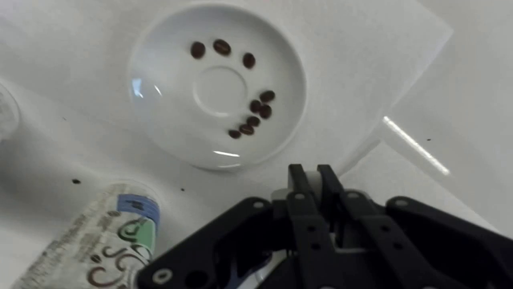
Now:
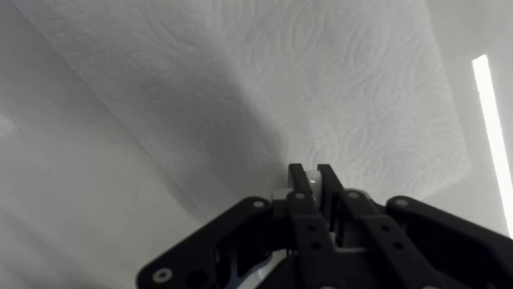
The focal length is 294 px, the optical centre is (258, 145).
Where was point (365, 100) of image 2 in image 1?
hidden
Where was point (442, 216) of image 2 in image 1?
on the gripper
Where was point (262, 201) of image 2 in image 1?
on the gripper
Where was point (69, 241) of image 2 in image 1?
out of view
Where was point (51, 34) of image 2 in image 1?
hidden
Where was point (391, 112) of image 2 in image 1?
hidden
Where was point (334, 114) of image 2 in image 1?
hidden
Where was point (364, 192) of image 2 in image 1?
on the gripper
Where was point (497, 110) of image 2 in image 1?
out of view
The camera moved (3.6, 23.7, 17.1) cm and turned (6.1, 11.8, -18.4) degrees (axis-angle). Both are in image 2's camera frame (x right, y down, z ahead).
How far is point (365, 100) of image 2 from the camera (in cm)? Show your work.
Match in image 1: hidden, so can't triangulate
Depth ≈ 17.6 cm
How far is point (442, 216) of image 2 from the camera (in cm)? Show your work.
Match in image 1: it moves with the camera, so can't triangulate
Depth ≈ 11.1 cm
